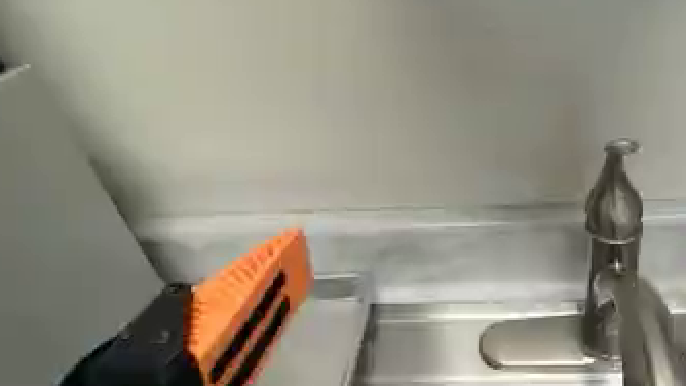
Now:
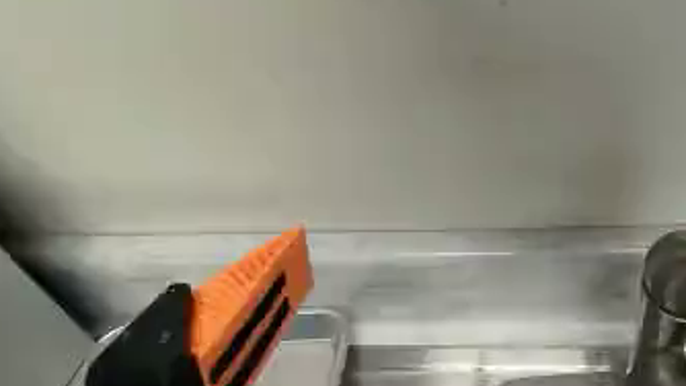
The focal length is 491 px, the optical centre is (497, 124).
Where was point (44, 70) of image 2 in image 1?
[165, 81]
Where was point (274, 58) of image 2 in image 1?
[331, 71]
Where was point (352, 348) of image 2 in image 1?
[374, 304]
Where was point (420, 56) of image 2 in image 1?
[432, 69]
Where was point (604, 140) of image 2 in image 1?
[564, 131]
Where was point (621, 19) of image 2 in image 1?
[568, 43]
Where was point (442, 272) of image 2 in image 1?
[446, 238]
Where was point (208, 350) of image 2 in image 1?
on the gripper
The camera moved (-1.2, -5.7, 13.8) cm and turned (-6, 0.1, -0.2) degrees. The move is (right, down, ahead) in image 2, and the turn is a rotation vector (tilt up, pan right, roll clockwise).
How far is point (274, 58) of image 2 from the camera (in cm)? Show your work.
Same point in image 1: (331, 71)
Lens distortion: small
With the camera's turn undone = (331, 71) rotated by (6, -0.1, 0.2) degrees = (327, 18)
Parallax in x = 327 - 274 = 53 px
Pixels from centre = 327 - 497 = -170 px
Depth = (focal length * move right - pixels from centre * move ahead) / parallax = (491 * (-1.2) - (-170) * 13.8) / 53 = (-589.2 - (-2346)) / 53 = 1756.8 / 53 = 33.1 cm
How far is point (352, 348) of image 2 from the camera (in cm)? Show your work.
Same point in image 1: (374, 304)
Lens distortion: small
With the camera's turn undone = (374, 304) rotated by (6, -0.1, 0.2) degrees = (376, 247)
Parallax in y = 247 - 348 = -101 px
Pixels from centre = 247 - 124 = 123 px
Depth = (focal length * move down - pixels from centre * move ahead) / parallax = (491 * (-5.7) - 123 * 13.8) / (-101) = (-2798.7 - 1697.4) / (-101) = -4496.1 / (-101) = 44.5 cm
